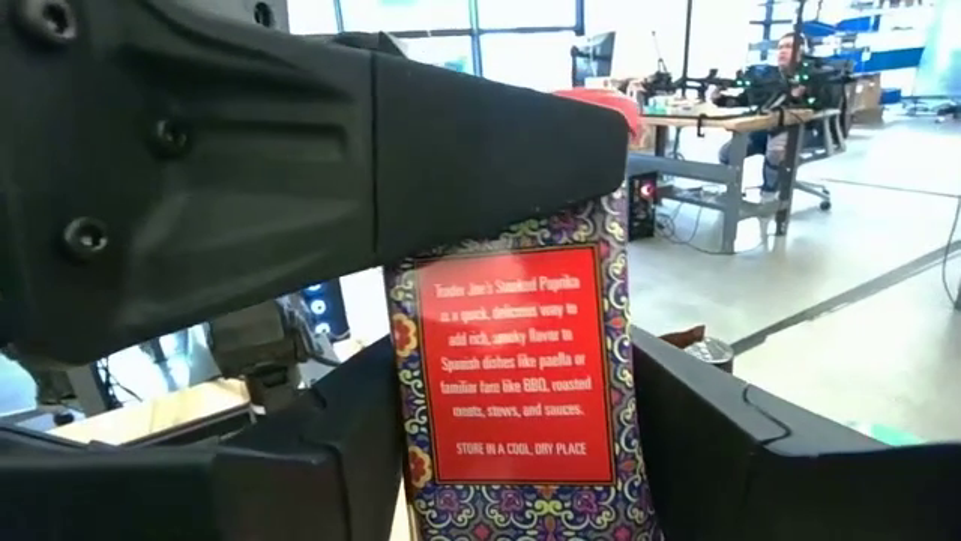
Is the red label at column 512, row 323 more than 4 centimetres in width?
no

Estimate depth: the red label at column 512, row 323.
7.9 centimetres

